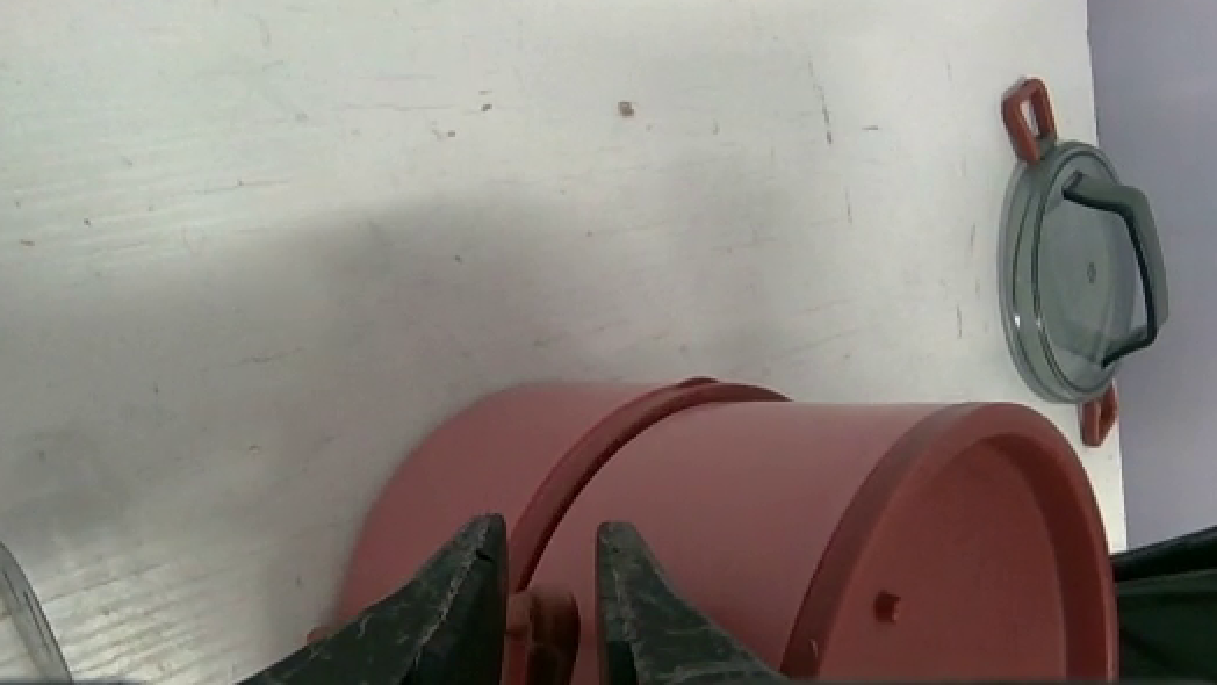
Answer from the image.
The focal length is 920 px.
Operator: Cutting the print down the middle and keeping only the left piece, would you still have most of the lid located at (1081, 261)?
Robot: No.
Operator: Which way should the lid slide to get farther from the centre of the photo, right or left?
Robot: Right.
